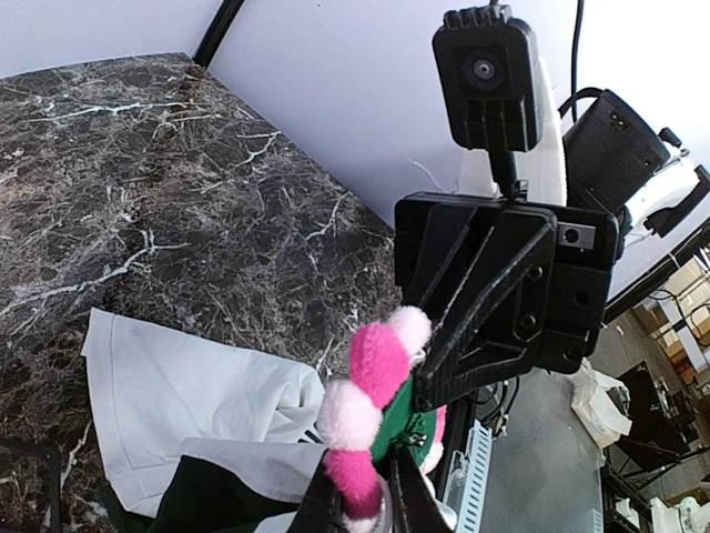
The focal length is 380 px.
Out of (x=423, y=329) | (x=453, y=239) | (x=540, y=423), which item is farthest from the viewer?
(x=540, y=423)

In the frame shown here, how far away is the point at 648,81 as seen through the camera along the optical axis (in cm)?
45.5

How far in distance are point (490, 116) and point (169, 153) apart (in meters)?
0.456

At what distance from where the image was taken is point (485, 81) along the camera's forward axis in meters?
0.116

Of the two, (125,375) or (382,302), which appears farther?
(382,302)

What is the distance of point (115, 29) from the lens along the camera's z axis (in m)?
0.469

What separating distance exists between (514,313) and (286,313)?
0.315 meters

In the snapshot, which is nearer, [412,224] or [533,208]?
[533,208]

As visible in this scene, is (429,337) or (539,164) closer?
(429,337)

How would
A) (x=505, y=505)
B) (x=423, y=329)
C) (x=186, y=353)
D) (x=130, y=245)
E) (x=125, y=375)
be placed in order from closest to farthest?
(x=423, y=329), (x=125, y=375), (x=186, y=353), (x=130, y=245), (x=505, y=505)

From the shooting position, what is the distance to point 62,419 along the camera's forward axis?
0.211 meters

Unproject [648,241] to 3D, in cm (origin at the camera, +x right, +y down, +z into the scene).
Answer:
(57.2, -4.3, 57.6)

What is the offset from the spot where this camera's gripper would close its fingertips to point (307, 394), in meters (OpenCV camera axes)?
(-0.041, 0.063, 0.235)

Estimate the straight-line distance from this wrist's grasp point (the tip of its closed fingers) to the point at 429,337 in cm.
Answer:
4.0

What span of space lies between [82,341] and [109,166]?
0.747 ft

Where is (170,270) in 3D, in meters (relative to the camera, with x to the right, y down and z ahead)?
(-0.183, 0.006, 0.358)

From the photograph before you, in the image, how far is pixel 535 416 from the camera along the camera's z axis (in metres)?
0.588

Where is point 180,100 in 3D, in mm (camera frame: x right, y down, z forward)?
(-282, -270, 549)

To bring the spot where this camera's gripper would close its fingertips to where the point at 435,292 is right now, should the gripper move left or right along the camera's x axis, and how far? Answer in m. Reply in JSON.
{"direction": "right", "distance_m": 0.024}

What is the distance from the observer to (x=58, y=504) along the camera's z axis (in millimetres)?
161

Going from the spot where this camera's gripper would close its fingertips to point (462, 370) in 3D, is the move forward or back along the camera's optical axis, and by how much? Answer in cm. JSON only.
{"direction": "forward", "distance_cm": 2.0}

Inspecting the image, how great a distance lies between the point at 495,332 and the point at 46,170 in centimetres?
45.0

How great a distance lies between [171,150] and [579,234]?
1.619 feet

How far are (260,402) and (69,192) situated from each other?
0.297 m

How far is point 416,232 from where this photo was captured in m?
0.166

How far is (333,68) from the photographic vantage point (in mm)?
658

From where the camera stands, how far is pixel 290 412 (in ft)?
1.000
